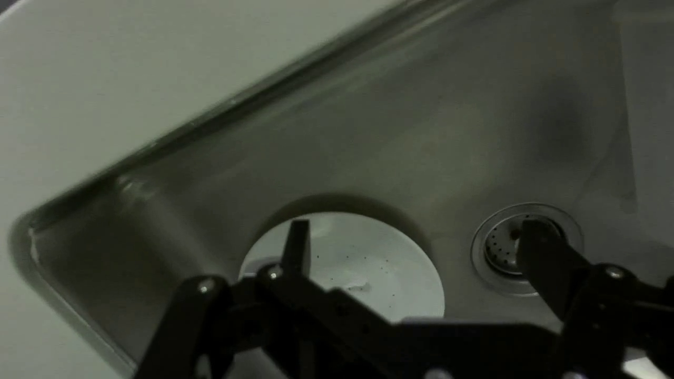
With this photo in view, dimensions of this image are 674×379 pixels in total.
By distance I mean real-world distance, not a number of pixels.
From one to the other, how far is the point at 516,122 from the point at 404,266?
18.3 cm

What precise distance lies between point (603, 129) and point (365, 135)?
21.6cm

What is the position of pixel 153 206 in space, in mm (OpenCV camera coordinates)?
(-199, 16, 413)

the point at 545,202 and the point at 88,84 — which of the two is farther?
the point at 545,202

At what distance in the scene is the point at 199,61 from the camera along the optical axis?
0.717 ft

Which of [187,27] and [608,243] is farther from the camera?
[608,243]

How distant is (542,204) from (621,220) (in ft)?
0.257

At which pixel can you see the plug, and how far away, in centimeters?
(503, 250), 42.2 centimeters

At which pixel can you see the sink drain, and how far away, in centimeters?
(478, 247), 42.2 centimeters

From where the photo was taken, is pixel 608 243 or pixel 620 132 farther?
pixel 608 243

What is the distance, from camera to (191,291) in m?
0.104

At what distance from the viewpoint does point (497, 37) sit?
32.6 cm

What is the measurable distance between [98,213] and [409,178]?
30.1 cm

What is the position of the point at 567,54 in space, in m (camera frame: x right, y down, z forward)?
(0.192, -0.115, 0.326)

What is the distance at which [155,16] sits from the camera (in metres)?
0.211

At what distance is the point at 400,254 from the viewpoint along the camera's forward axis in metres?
0.410

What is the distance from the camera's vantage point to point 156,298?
0.404m

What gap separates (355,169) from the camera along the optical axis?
395 mm

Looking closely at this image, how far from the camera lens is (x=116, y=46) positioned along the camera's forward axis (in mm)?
220
